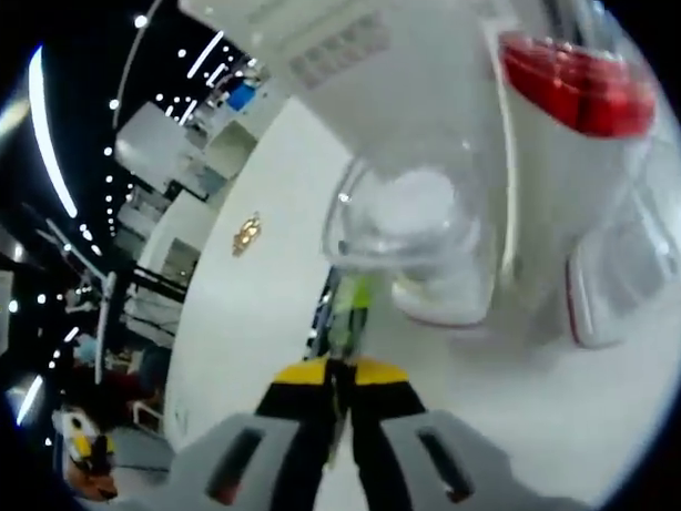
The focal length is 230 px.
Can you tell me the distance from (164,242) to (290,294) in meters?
1.761

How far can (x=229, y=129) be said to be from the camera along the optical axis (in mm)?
2925

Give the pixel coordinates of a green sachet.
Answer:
(349, 308)

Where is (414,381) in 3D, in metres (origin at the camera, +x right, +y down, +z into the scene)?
(0.046, 0.080, 0.126)

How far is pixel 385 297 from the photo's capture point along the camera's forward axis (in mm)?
164

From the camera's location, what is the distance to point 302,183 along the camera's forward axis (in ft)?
1.046

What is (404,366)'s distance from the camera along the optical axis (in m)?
0.134

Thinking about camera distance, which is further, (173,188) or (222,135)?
(173,188)

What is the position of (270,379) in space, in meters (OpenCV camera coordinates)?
(-0.067, 0.119, 0.193)

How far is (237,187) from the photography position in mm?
509

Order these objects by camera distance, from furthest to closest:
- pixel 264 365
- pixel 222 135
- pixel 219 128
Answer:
pixel 222 135
pixel 219 128
pixel 264 365

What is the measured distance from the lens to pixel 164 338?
136.1 centimetres

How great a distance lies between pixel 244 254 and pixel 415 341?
276 millimetres

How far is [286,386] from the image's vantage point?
0.082 meters

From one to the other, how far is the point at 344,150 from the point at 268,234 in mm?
155

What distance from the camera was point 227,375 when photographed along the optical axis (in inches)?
9.12

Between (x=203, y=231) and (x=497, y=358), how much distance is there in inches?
80.44

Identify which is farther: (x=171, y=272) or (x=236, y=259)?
(x=171, y=272)
